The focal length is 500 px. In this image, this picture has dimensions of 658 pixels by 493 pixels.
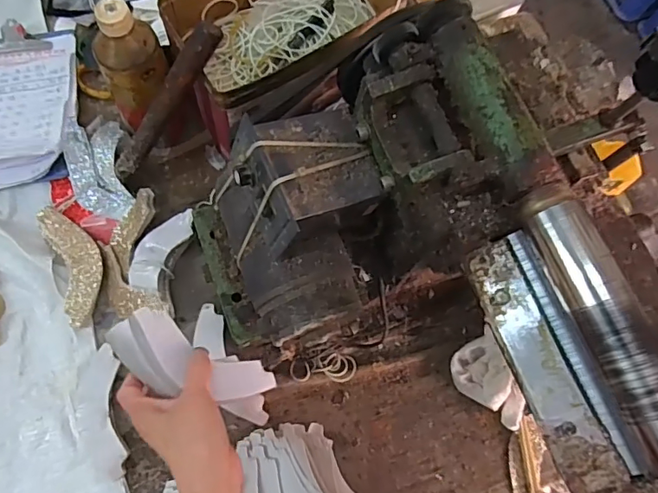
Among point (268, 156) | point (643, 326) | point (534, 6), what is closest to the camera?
point (643, 326)

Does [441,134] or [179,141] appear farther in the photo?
[179,141]

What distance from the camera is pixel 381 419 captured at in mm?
527

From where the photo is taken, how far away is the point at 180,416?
0.362 meters

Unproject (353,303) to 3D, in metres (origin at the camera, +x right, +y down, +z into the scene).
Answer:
(0.018, 0.046, 0.412)

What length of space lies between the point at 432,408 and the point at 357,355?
94 millimetres

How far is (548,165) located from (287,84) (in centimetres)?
26.3

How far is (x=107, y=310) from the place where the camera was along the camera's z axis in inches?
21.12

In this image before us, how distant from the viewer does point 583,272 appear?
32.4cm

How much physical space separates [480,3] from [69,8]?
94.8 cm

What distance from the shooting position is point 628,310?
315mm

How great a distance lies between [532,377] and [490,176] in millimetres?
135

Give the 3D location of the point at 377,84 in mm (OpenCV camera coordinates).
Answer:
(32, -114, 366)

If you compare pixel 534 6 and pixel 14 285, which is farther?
pixel 534 6

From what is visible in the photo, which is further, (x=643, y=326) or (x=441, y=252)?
(x=441, y=252)

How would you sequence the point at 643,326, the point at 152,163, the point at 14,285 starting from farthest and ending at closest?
the point at 152,163 > the point at 14,285 > the point at 643,326

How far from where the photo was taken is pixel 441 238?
0.370m

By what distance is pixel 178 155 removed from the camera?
0.604 m

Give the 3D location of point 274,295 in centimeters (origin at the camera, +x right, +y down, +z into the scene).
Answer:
(-4.6, 4.0, 40.7)

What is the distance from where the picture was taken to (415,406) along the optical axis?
53.4 cm

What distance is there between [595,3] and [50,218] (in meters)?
1.729

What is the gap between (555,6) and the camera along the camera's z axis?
1.658 m

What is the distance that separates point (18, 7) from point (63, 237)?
1.181 ft
